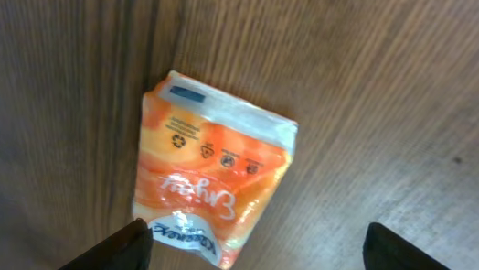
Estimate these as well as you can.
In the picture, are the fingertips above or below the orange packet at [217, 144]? Below.
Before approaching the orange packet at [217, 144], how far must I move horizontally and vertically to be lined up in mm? 14 mm left, 22 mm up.
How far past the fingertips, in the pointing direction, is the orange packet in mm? 21 mm.
